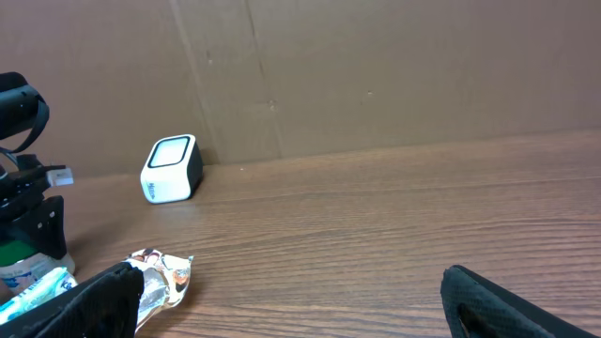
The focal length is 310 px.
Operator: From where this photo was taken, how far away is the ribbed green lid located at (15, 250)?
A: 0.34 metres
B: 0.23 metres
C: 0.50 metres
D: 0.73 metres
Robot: A: 0.34 metres
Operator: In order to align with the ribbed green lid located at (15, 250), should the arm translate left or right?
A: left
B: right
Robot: A: left
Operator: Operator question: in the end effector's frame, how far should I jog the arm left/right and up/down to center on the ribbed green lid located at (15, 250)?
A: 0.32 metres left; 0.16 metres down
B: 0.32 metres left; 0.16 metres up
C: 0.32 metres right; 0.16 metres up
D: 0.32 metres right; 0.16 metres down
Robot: A: 0.32 metres left; 0.16 metres down
